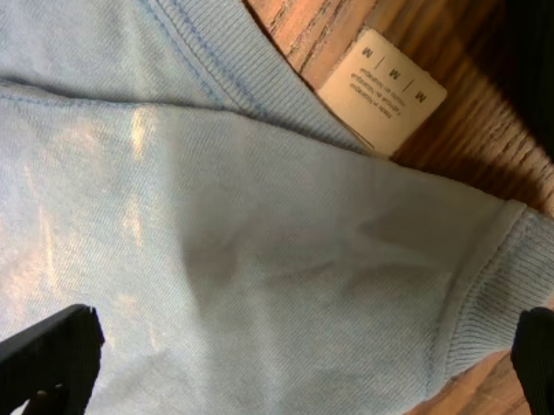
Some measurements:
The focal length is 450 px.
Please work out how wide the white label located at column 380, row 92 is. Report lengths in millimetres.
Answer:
around 26 mm
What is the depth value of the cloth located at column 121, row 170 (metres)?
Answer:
around 0.133 m
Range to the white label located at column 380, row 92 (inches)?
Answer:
around 4.5 in
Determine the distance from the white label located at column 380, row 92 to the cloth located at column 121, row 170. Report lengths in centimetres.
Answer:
around 7.9 cm
